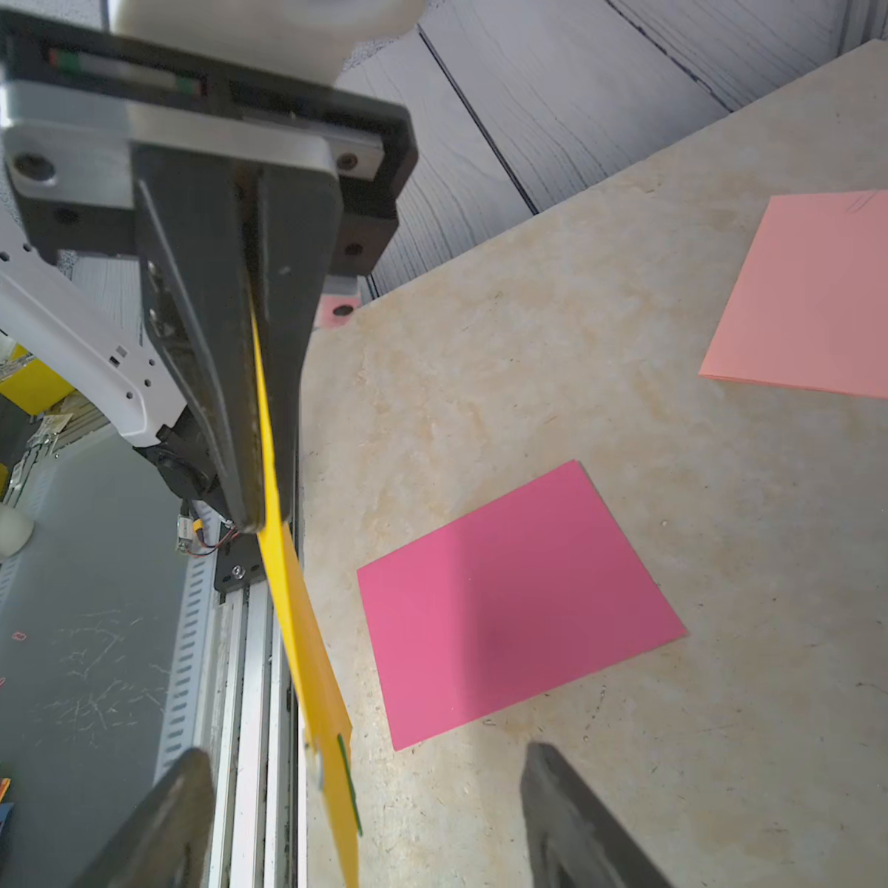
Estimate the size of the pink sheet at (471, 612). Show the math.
Physical size ≈ 20.5 cm
Opposite edges: (374, 653), (630, 547)
Size in pixels = √((630 − 374)² + (653 − 547)²) = 277 px
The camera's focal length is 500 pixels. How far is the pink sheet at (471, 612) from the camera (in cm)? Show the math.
Distance from the camera = focal length × physical size ÷ size in pixels = 500 × 20.5 ÷ 277 = 37.0 cm
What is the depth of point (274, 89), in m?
0.121
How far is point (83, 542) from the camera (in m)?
0.665
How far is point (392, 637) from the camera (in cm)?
39.9
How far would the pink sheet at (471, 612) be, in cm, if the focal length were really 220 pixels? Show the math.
Distance from the camera = focal length × physical size ÷ size in pixels = 220 × 20.5 ÷ 277 = 16.3 cm
